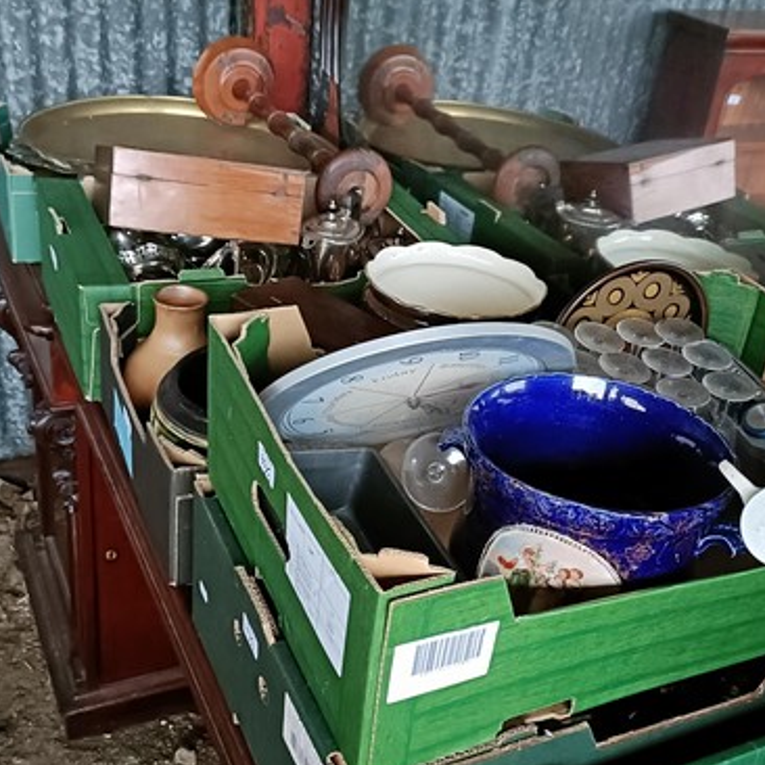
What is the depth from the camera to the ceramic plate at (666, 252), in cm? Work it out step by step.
Opposite edges: (595, 249), (750, 262)
Actual size across the view ≈ 20.3 cm
Size in the image = √((750 - 595)² + (262 - 249)²) = 156 px
Focal length ≈ 1060 px
Distance from the camera = focal length · actual size / size in the image = 1060 · 20.3 / 156 = 137.9 cm
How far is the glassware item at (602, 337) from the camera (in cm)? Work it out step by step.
Opposite edges: (573, 334), (624, 342)
Actual size across the view ≈ 5.4 cm
Size in the image = √((624 - 573)² + (342 - 334)²) = 52 px
Distance from the camera = focal length · actual size / size in the image = 1060 · 5.4 / 52 = 110.1 cm
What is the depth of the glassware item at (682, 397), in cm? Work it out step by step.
Opposite edges: (656, 381), (711, 407)
Actual size across the view ≈ 5.6 cm
Size in the image = √((711 - 656)² + (407 - 381)²) = 61 px
Distance from the camera = focal length · actual size / size in the image = 1060 · 5.6 / 61 = 97.3 cm
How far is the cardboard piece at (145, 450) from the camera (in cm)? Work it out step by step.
Opposite edges: (100, 306), (191, 558)
Actual size across the view ≈ 28.8 cm
Size in the image = √((191 - 100)² + (558 - 306)²) = 268 px
Distance from the camera = focal length · actual size / size in the image = 1060 · 28.8 / 268 = 113.9 cm
